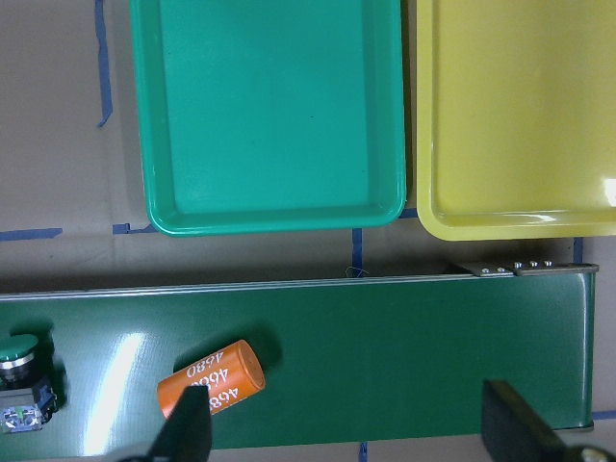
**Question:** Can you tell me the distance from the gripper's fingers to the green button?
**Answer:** 35.2 cm

